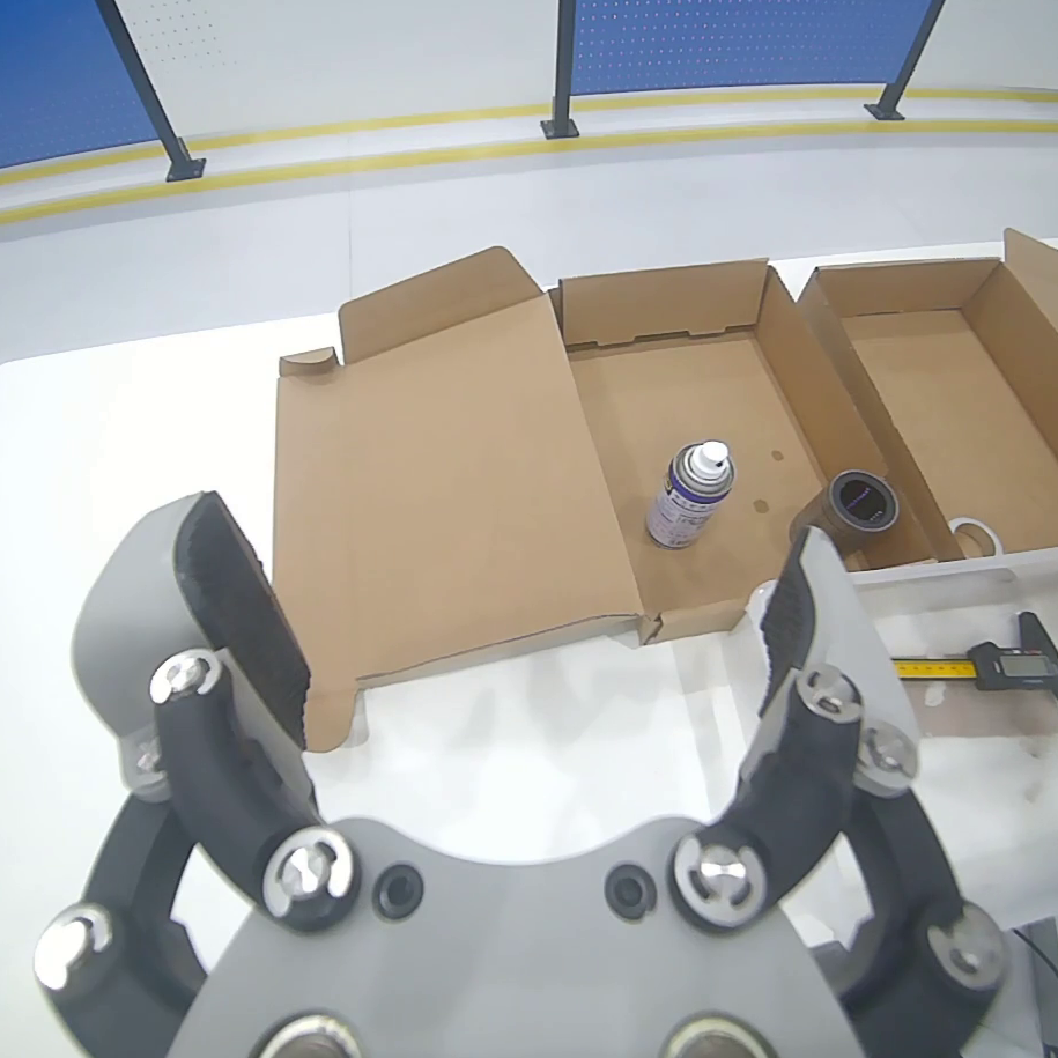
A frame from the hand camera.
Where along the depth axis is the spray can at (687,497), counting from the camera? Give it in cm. 38.3 cm
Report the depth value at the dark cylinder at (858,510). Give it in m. 0.411 m
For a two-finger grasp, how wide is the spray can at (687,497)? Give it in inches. 1.6 in
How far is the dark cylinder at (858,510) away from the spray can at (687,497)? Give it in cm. 14.3 cm
